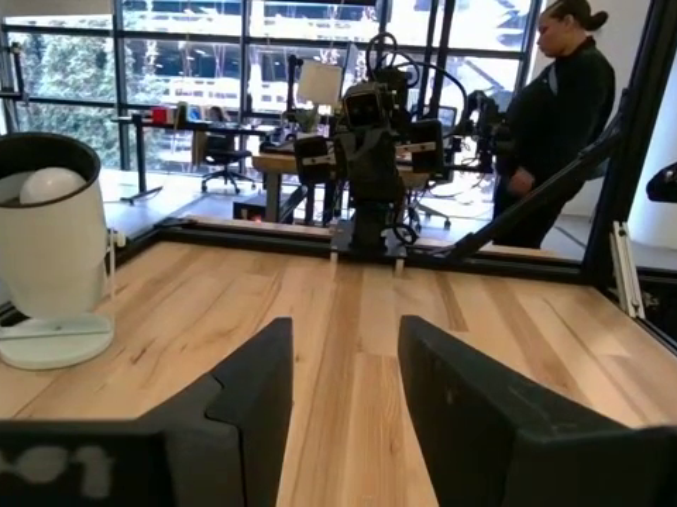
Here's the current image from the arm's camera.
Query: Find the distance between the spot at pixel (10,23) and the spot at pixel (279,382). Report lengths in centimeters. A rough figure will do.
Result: ~520 centimeters.
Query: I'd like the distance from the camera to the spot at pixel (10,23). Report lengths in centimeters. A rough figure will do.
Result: ~386 centimeters.
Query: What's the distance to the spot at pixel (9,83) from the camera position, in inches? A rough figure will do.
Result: ~147 inches.
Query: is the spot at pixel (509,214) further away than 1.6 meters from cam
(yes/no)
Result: No.
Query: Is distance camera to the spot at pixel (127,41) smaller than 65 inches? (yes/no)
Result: No.
